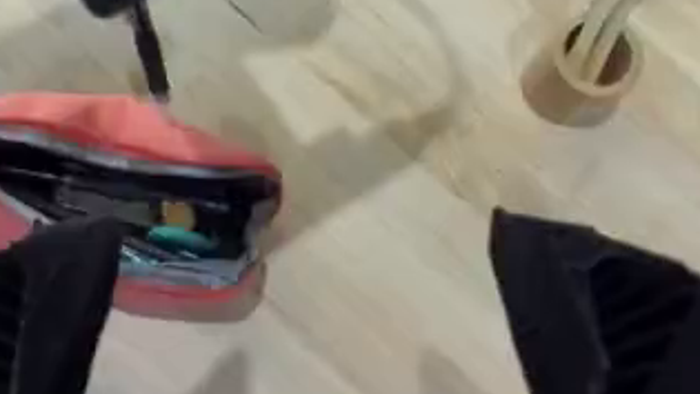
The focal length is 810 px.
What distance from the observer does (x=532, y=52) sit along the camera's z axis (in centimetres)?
57.0

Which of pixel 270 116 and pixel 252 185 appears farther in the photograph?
pixel 270 116

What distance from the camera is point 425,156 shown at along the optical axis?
54.1cm

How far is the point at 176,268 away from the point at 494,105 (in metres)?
0.25

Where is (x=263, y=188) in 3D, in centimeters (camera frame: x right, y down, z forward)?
(-4.9, -0.5, 45.7)

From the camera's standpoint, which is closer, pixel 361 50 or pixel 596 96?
pixel 596 96

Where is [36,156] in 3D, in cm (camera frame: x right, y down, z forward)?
(-17.2, -2.2, 43.6)

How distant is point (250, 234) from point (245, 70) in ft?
0.40

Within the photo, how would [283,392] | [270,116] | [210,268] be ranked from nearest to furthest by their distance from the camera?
[210,268], [283,392], [270,116]

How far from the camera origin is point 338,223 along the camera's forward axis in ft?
1.71

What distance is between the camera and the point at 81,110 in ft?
1.45

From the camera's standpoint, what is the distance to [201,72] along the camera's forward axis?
0.53 m

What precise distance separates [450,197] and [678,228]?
0.512ft

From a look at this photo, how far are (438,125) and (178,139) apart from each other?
18.6cm

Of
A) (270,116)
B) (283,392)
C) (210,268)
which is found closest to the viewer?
(210,268)

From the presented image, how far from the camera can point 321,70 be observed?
1.782ft

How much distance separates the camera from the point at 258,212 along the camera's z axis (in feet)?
1.55

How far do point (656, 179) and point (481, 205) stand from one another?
0.409 ft

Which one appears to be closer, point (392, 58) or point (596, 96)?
point (596, 96)

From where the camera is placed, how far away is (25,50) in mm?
515

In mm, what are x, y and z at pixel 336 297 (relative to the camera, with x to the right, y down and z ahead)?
(-9, 62, 512)

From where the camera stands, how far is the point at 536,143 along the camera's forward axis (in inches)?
21.88

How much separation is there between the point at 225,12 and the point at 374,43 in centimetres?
10.3
